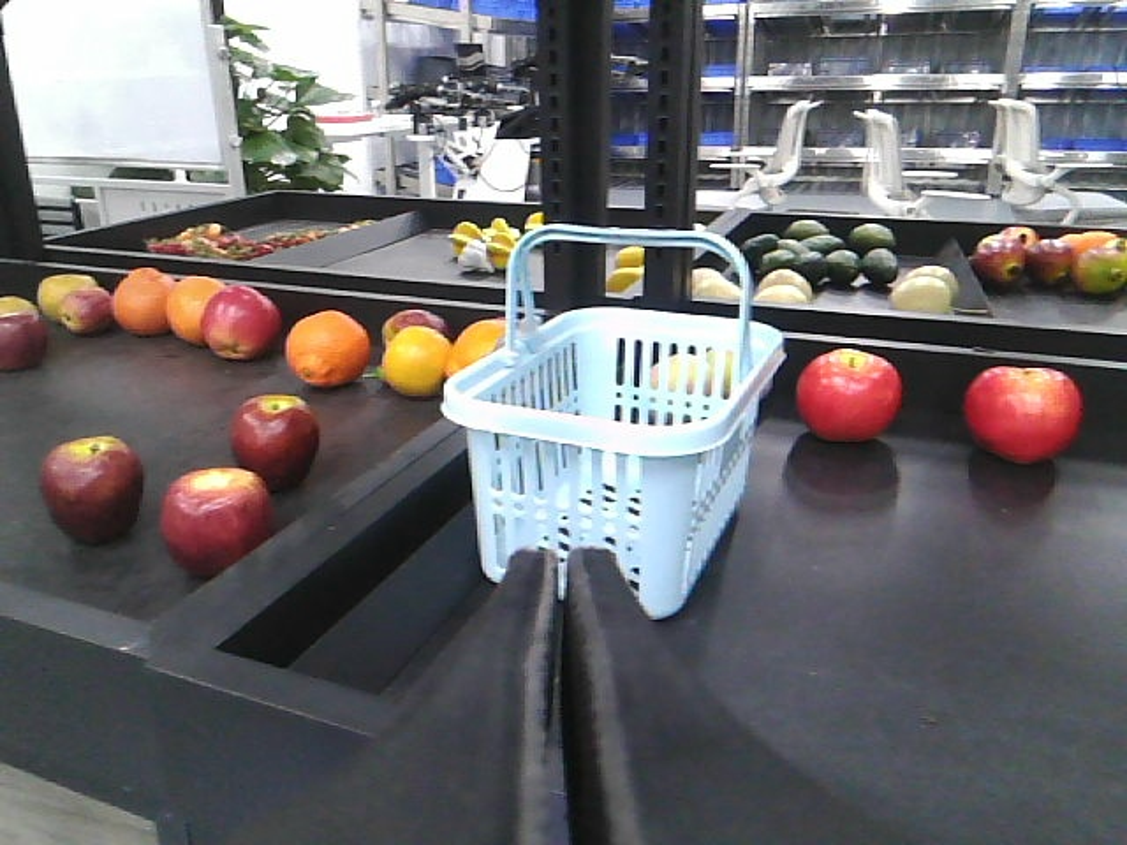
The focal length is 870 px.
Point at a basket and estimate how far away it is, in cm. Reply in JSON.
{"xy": [608, 444], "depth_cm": 51.8}
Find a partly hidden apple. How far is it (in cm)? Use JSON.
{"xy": [1023, 412], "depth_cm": 78.9}
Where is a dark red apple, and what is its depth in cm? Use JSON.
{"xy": [217, 511], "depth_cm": 62.5}
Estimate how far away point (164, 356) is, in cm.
117.7
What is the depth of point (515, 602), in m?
0.103
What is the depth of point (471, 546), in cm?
66.7
